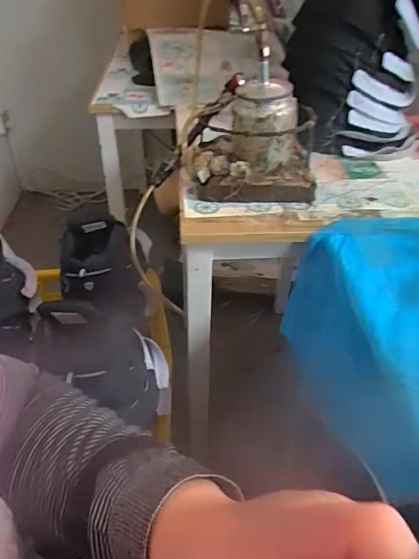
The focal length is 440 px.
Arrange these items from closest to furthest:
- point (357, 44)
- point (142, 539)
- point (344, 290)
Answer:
1. point (142, 539)
2. point (344, 290)
3. point (357, 44)

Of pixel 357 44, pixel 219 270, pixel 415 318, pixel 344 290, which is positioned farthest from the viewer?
pixel 219 270

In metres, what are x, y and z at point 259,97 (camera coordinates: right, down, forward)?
(0.080, -0.290, 0.710)

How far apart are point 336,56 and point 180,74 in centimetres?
48.3

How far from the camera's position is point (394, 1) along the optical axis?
2.767 ft

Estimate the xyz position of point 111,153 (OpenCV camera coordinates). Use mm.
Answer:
(-268, -346, 1219)

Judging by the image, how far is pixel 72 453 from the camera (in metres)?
0.28

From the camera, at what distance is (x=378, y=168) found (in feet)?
2.87

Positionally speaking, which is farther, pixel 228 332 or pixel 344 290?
pixel 228 332

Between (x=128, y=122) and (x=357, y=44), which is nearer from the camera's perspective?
(x=357, y=44)

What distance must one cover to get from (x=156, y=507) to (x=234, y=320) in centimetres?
138.3

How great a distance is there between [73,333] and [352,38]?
0.69 metres

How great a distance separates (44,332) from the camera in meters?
0.69

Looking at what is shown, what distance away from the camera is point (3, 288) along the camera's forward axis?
36.92 inches

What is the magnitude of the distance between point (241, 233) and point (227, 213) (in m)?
0.06

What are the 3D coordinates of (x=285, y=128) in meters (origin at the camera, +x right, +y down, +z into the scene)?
(0.126, -0.252, 0.739)

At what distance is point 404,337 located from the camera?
1.650ft

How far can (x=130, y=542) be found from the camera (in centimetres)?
21.2

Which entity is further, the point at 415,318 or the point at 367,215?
the point at 367,215

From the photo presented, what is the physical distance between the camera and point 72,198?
2.28 metres

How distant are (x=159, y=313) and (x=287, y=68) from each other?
628 mm

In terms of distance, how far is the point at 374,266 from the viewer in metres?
0.61

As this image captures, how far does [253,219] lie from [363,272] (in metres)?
0.19
